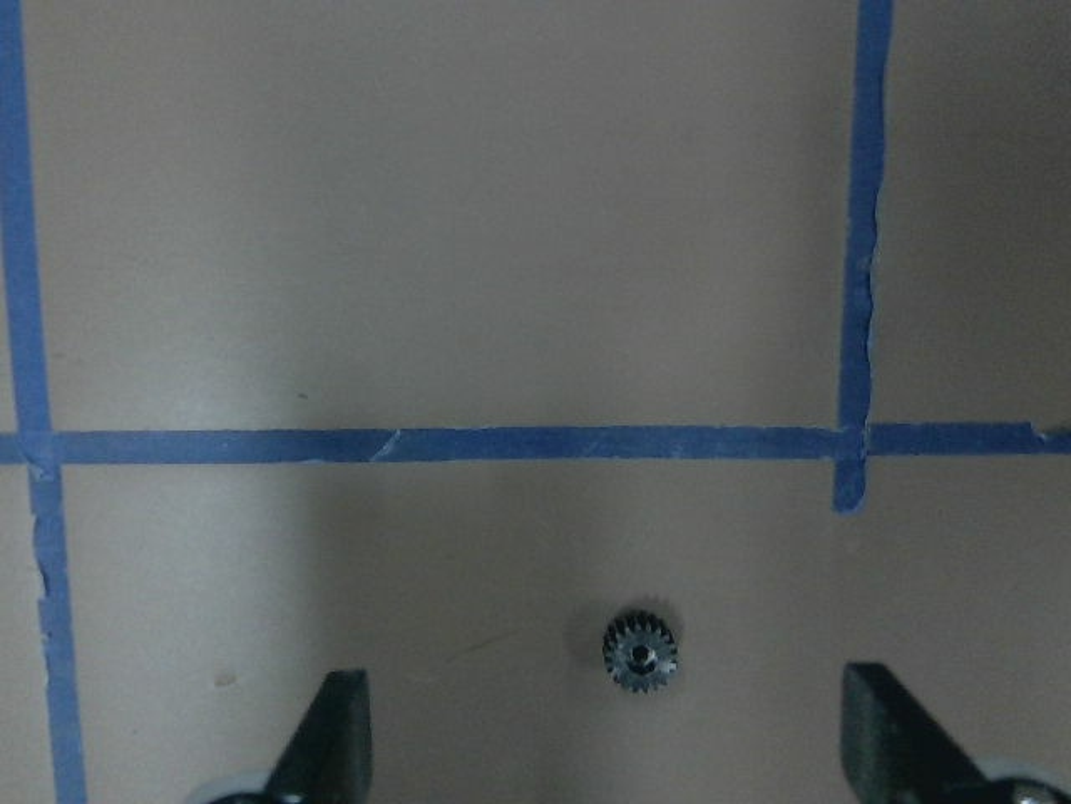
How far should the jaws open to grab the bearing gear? 2.2 cm.
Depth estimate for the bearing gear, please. 23.4 cm.
